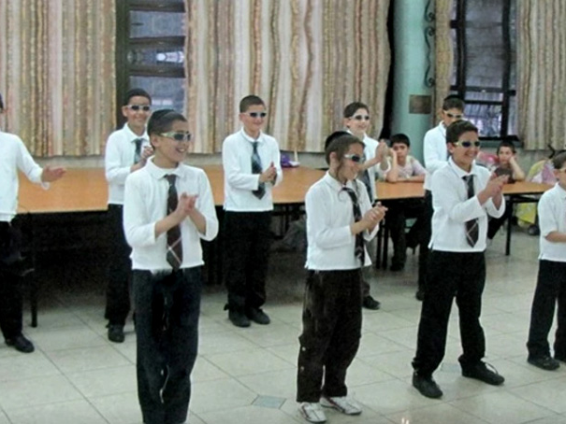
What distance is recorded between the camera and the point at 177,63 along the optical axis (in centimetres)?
812

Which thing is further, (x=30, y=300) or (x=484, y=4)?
(x=484, y=4)

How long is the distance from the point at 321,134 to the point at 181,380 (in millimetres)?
5528

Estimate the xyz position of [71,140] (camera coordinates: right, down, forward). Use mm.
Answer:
(-1923, -651, 7627)

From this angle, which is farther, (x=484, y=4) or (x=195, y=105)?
(x=484, y=4)

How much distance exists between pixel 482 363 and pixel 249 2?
491 cm

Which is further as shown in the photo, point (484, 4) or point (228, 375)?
point (484, 4)

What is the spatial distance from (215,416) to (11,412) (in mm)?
952

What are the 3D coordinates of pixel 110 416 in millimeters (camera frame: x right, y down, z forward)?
(-795, 944, 3873)

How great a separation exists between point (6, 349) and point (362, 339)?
2.15 meters

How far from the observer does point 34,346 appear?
4926mm

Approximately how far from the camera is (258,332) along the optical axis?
5.35 meters

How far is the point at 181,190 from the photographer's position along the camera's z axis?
3444mm

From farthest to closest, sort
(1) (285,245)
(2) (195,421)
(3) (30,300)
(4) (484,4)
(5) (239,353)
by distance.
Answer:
(4) (484,4) > (1) (285,245) > (3) (30,300) > (5) (239,353) > (2) (195,421)

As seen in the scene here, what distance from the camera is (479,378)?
449 cm

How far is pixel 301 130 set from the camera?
28.4 ft

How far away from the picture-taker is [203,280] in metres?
6.92

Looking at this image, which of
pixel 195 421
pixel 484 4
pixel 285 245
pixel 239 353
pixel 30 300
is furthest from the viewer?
pixel 484 4

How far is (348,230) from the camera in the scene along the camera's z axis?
3.71m

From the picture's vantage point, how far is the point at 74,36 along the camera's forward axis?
7.51 metres

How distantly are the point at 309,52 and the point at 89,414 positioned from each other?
18.0ft

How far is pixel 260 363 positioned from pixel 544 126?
21.5ft

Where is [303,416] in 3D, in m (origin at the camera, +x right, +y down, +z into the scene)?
(0.10, 0.95, 3.89)
